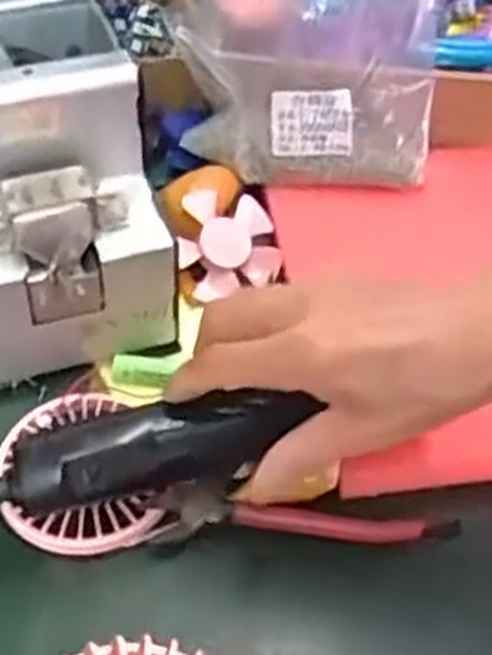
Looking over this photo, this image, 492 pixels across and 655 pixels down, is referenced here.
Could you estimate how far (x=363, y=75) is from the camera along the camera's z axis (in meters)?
0.607

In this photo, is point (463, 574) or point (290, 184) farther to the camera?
point (290, 184)

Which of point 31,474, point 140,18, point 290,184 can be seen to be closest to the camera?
point 31,474

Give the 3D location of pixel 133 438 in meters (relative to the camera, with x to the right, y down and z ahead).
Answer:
(-0.051, 0.050, 0.425)

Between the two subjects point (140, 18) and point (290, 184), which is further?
point (140, 18)

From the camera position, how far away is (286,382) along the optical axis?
390 mm

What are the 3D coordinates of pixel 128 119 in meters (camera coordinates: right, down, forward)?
(-0.061, -0.107, 0.476)

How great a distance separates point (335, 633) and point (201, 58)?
14.30 inches

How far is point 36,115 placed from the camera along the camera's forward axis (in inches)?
18.13

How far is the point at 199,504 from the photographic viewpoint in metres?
0.449

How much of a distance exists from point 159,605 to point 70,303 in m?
0.153

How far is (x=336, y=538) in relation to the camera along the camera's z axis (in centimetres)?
44.8

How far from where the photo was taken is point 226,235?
56.5 centimetres

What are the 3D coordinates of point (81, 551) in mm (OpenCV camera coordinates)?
(-77, 103, 437)

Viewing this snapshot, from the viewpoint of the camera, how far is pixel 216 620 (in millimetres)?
424

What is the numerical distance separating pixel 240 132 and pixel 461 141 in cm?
15.3

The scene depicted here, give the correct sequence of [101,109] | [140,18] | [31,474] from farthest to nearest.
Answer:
1. [140,18]
2. [101,109]
3. [31,474]

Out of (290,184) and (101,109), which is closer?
(101,109)

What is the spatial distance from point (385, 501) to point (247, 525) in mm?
71

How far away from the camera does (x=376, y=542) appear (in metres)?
0.449

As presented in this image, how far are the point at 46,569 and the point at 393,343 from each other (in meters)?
0.193

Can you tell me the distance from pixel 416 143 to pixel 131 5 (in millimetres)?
272

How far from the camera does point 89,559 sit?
17.25 inches
